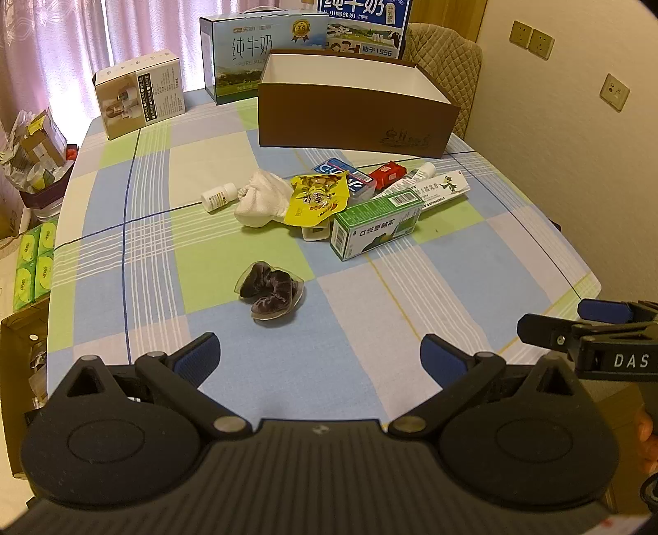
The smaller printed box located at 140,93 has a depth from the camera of 484 mm.
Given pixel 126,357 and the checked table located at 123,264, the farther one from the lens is the checked table located at 123,264.
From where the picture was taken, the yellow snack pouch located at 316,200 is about 358 mm away.
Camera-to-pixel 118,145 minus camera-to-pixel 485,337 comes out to 185 mm.
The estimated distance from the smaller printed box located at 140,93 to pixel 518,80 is 1189 mm.
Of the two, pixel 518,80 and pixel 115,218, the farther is pixel 518,80.
